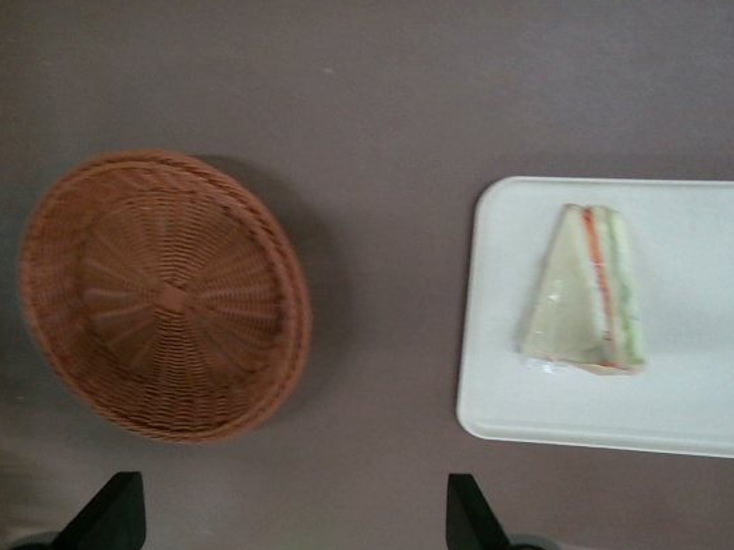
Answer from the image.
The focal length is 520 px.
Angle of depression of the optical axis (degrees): 74°
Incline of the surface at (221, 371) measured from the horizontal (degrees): 5°
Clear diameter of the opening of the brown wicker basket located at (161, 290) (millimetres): 274 mm
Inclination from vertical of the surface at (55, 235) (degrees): 33°
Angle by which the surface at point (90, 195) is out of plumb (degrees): 36°
